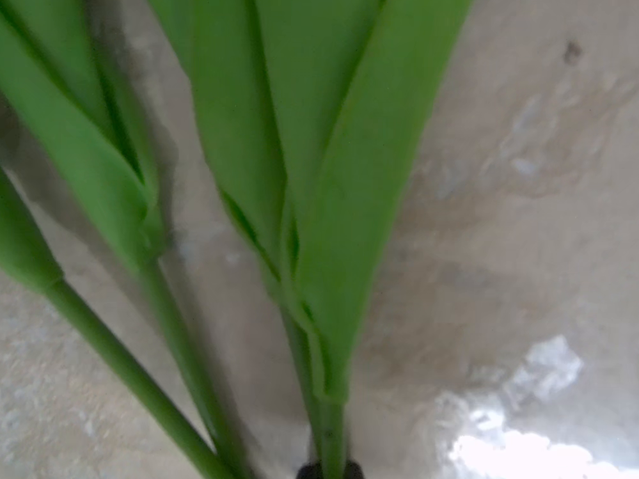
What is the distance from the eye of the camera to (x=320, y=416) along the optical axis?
8.6 centimetres

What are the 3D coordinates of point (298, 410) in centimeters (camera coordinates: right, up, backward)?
(-0.5, -3.5, -9.5)

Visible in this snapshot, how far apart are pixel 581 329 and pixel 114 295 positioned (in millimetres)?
97

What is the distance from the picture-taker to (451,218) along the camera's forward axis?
7.8cm

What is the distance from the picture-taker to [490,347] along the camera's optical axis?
0.083 metres

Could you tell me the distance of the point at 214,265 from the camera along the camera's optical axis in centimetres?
9.1

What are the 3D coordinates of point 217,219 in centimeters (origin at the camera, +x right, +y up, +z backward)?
(-2.1, 0.4, -8.8)

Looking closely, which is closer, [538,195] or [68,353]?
[538,195]

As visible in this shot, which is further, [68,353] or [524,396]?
[68,353]

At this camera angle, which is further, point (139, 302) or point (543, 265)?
point (139, 302)

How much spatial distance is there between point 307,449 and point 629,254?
0.245ft

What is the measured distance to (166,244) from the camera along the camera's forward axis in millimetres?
92

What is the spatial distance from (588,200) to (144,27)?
85 mm

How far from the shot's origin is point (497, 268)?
0.079 m

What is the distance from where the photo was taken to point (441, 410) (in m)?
0.088

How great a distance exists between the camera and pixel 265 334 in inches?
3.63

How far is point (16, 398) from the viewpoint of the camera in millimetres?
113

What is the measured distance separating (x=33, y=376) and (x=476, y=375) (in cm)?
10.6

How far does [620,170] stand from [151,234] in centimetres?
8.6

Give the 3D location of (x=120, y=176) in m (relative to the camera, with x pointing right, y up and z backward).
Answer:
(-0.036, 0.011, -0.080)
